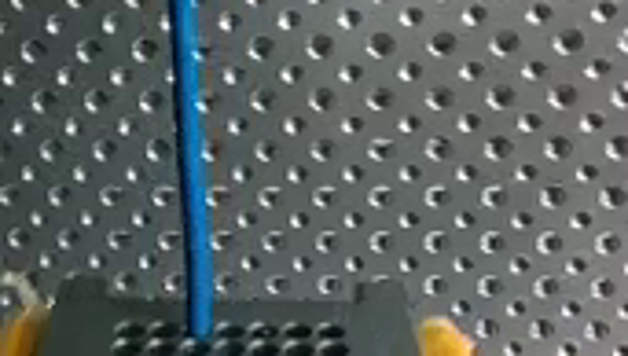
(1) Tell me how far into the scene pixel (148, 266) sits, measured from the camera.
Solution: 42.7 centimetres
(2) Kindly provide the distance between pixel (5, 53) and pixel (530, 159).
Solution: 18.7 centimetres
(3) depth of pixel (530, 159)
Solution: 39.3 centimetres
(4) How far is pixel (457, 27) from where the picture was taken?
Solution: 36.8 centimetres
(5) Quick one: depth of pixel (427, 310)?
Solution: 43.1 centimetres
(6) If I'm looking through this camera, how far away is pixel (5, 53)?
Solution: 38.0 centimetres
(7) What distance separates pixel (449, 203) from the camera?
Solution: 40.4 centimetres
